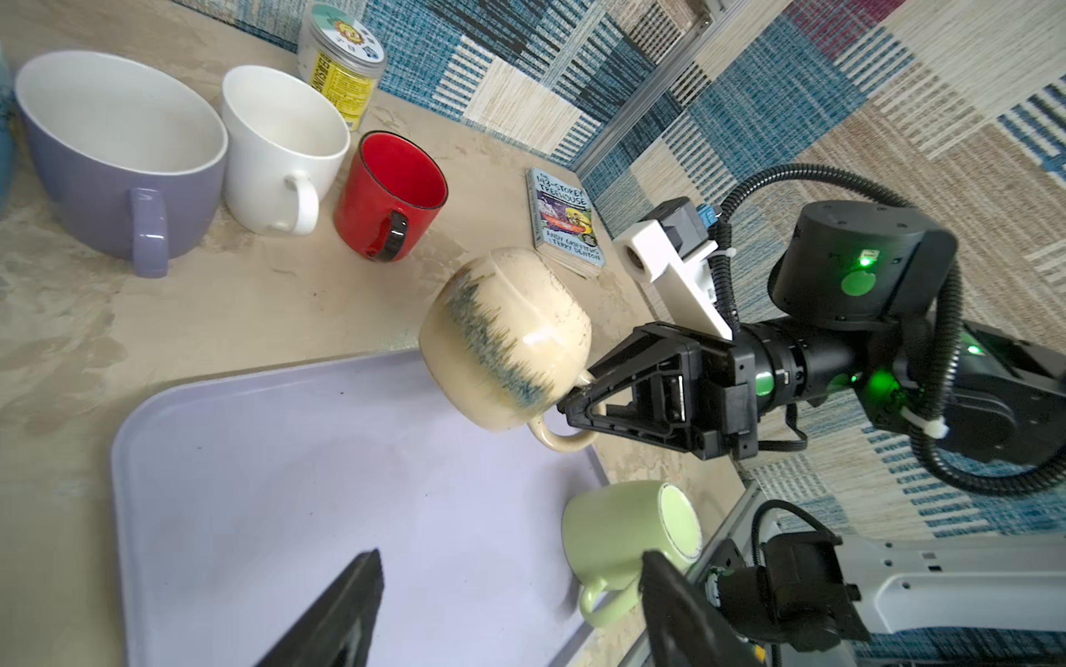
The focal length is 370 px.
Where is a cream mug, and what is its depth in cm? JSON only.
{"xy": [505, 337], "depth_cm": 19.5}
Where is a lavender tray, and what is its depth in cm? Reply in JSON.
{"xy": [290, 468], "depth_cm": 25.1}
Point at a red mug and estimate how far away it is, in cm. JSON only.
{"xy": [397, 179], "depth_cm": 39.7}
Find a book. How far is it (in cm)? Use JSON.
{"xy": [560, 204], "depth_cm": 68.5}
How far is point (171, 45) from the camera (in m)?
0.362
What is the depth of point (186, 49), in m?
0.369
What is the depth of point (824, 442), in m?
0.634
